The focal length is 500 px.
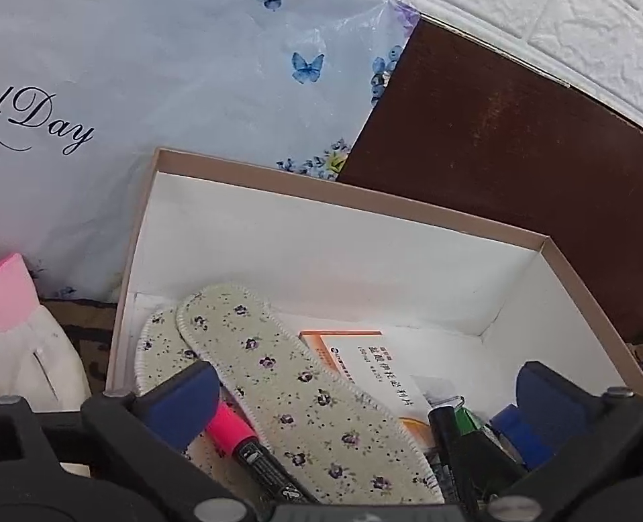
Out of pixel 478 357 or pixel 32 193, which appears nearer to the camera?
pixel 32 193

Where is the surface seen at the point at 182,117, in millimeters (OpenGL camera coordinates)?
(-80, 81, -269)

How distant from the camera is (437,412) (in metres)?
0.279

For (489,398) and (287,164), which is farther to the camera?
(489,398)

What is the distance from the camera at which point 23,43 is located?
219 millimetres

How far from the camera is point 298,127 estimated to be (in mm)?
287

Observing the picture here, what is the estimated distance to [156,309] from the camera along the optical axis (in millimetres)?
319

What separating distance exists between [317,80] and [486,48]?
108mm

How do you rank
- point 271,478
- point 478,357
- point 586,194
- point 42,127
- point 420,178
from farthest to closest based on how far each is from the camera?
point 478,357 → point 586,194 → point 420,178 → point 42,127 → point 271,478

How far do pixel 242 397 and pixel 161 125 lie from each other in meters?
0.160

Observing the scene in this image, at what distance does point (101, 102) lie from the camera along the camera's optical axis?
25.2 cm

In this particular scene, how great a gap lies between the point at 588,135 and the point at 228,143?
10.26 inches

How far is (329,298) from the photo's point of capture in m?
0.368

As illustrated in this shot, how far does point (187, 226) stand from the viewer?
11.96 inches

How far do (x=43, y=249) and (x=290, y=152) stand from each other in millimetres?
181

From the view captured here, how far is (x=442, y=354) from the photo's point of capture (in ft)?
1.304

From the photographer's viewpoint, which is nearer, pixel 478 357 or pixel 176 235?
pixel 176 235

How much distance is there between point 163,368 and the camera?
27.6cm

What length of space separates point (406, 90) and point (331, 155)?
0.061 meters

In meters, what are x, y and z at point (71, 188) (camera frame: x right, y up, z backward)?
(-0.156, 0.043, -0.280)

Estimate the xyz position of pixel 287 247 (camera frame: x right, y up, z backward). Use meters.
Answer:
(-0.023, 0.009, -0.331)

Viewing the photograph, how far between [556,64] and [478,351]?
249 millimetres

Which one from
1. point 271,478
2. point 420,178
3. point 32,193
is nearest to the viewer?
point 271,478
